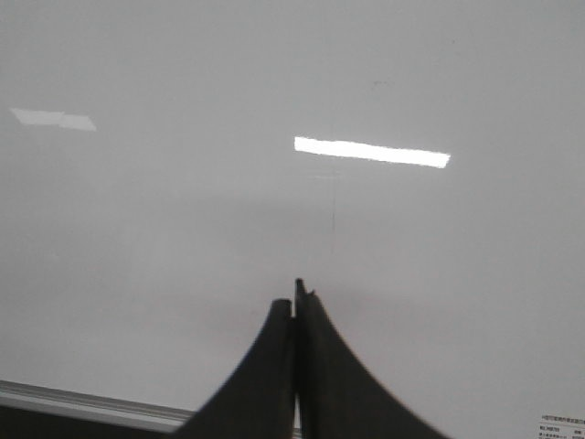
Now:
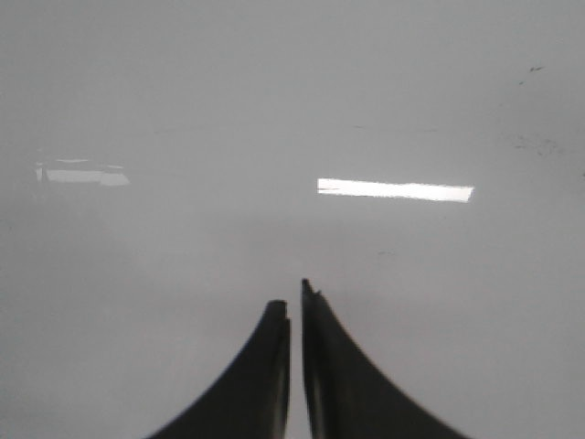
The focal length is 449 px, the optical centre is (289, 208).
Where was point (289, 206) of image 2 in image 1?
[269, 26]
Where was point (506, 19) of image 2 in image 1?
out of view
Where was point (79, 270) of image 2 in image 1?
[12, 97]
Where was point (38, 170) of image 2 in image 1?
out of view
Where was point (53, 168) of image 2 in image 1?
out of view
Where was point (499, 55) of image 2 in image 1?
out of view
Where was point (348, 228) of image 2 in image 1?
[339, 54]
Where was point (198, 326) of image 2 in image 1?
[156, 166]
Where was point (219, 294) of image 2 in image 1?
[182, 130]
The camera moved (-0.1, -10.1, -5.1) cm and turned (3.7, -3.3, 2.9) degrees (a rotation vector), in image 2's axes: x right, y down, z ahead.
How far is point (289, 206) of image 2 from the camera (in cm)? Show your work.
In image 1: (269, 26)
Lens distortion: small
Without the rotation = (269, 26) rotated by (-3.7, 3.3, -2.9) degrees = (287, 60)
Shift in y = 60 - 206 = -146 px
Pixels from centre = 60 - 208 = -148 px
Depth = (focal length * move down - pixels from centre * move ahead) / shift = (449 * (-10.1) - (-148) * (-5.1)) / (-146) = (-4534.9 - 754.8) / (-146) = -5289.7 / (-146) = 36.2 cm
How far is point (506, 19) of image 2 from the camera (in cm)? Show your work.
In image 1: out of view, so can't triangulate
Depth by eye: about 34.4 cm
